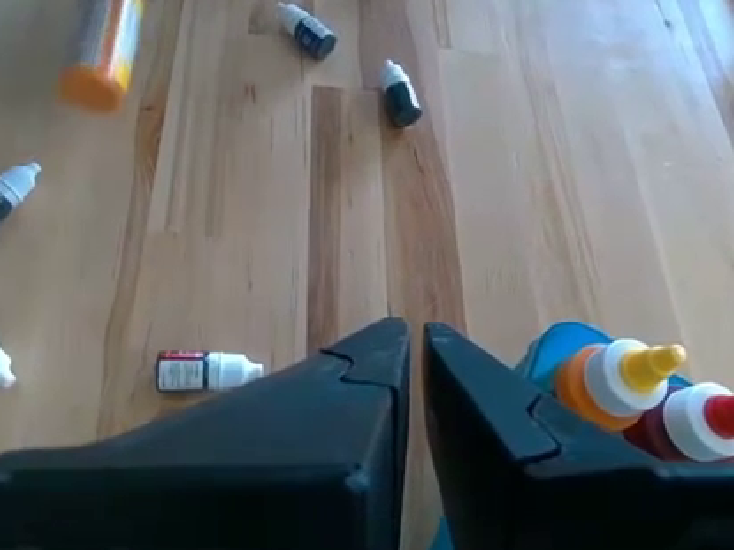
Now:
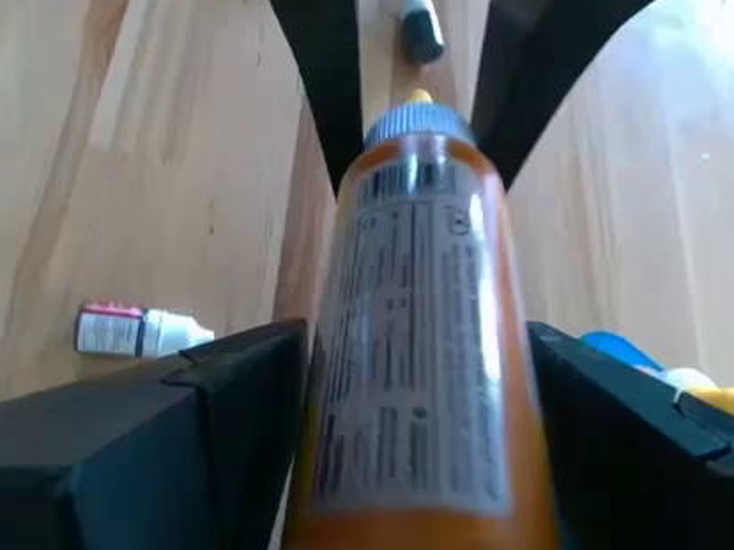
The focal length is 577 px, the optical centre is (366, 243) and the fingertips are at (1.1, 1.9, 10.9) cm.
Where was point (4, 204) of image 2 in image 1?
[90, 285]
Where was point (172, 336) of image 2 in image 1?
[230, 371]
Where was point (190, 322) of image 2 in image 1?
[242, 358]
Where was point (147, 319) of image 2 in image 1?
[209, 360]
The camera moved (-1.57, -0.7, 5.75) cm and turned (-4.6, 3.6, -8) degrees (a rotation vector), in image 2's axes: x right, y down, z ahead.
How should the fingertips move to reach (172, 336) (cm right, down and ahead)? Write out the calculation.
Match in image 1: (230, 371)
Lens distortion: small
With the camera's turn undone = (230, 371) rotated by (4.6, -3.6, 8) degrees = (180, 302)
Parallax in y = 302 − 336 = -34 px
Pixels from centre = 302 − 243 = 59 px
Depth = (focal length × move down − pixels from centre × move ahead) / parallax = (577 × (-0.7) − 59 × 5.75) / (-34) = (-403.9 − 339.25) / (-34) = -743.15 / (-34) = 21.9 cm
Right of the camera = (x − centre x) × depth / focal length = (172 − 366) × 21.9 / 577 = -7.4 cm
Down from the camera = (y − centre y) × depth / focal length = (336 − 243) × 21.9 / 577 = 3.5 cm
Offset = (right, down, depth) − fingertips = (-7.4, 3.5, 21.9) − (1.1, 1.9, 10.9) = (-8.5, 1.6, 11.0) cm
Is that point where the fingertips would close? no
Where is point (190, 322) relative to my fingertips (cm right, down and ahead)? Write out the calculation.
Match in image 1: (242, 358)
Lens distortion: small
With the camera's turn undone = (242, 358) rotated by (4.6, -3.6, 8) degrees = (194, 291)
Parallax in y = 291 − 322 = -31 px
Pixels from centre = 291 − 243 = 48 px
Depth = (focal length × move down − pixels from centre × move ahead) / parallax = (577 × (-0.7) − 48 × 5.75) / (-31) = (-403.9 − 276) / (-31) = -679.9 / (-31) = 21.9 cm
Right of the camera = (x − centre x) × depth / focal length = (190 − 366) × 21.9 / 577 = -6.7 cm
Down from the camera = (y − centre y) × depth / focal length = (322 − 243) × 21.9 / 577 = 3.0 cm
Offset = (right, down, depth) − fingertips = (-6.7, 3.0, 21.9) − (1.1, 1.9, 10.9) = (-7.8, 1.1, 11.0) cm
Is that point where the fingertips would close? no
